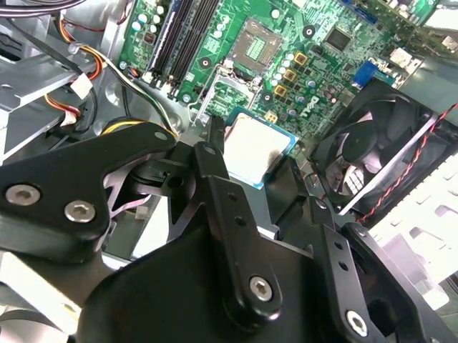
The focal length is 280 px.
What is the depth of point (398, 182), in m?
0.185
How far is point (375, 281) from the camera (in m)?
0.104
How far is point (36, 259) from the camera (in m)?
0.062
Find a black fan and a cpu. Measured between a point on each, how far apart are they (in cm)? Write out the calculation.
Black fan: at (371, 156), depth ≈ 21.2 cm
Cpu: at (255, 146), depth ≈ 14.9 cm
Difference in the image plane ≈ 9.4 cm
Depth difference = 21.2 - 14.9 = 6.3 cm
Total distance = √(difference in the image plane² + depth difference²) = √(9.4² + 6.3²) = 11.3 cm
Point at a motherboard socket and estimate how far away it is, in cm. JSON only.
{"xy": [258, 43], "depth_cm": 27.9}
